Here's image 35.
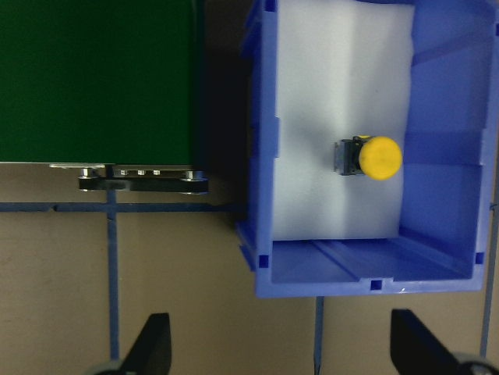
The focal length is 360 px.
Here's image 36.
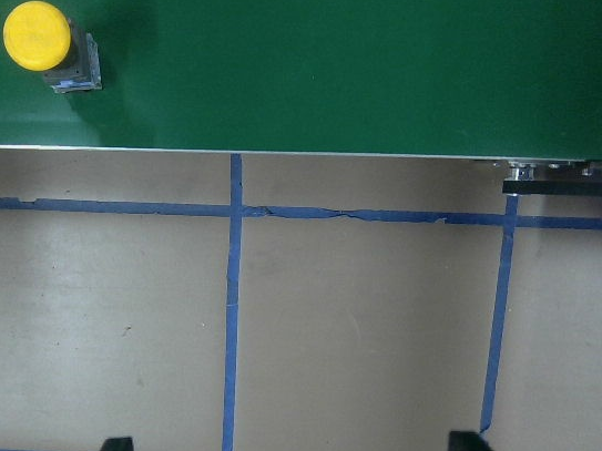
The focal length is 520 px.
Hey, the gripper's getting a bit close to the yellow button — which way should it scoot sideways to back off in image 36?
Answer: Right.
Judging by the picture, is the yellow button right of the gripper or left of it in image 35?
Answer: Right.
